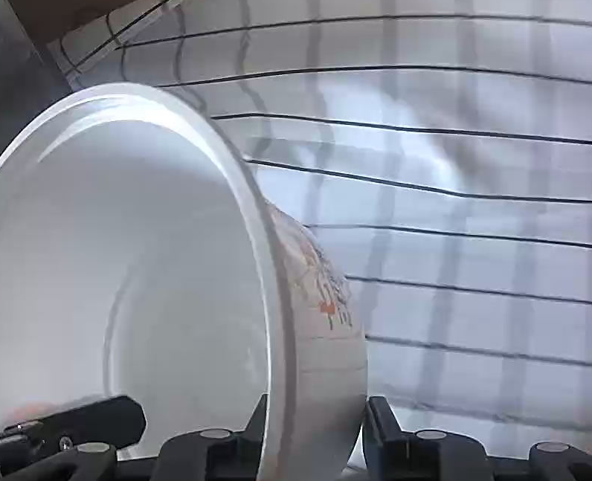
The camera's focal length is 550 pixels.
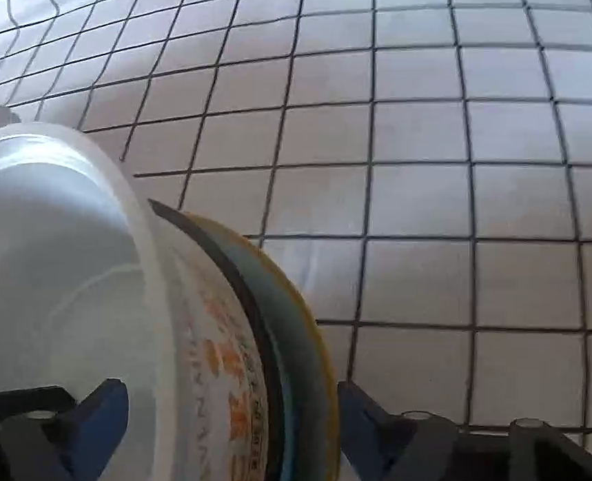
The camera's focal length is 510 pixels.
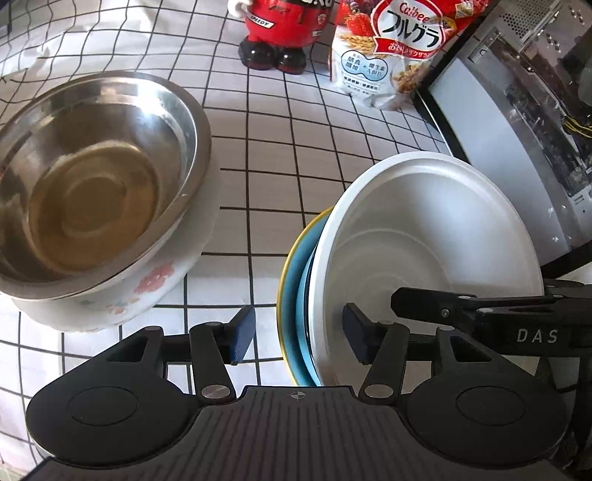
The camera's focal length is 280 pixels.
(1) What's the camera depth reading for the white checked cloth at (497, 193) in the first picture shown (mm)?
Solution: 335 mm
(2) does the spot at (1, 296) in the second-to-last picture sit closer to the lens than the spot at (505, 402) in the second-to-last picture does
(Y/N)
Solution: Y
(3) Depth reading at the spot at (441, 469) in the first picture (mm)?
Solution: 80 mm
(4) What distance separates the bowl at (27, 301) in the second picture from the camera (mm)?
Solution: 142 mm
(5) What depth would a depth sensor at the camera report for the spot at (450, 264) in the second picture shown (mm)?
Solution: 208 mm
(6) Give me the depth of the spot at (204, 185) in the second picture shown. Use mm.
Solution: 260 mm
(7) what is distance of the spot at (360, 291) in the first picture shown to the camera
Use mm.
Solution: 347 mm
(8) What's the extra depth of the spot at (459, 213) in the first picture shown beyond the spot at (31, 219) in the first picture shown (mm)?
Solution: 200 mm
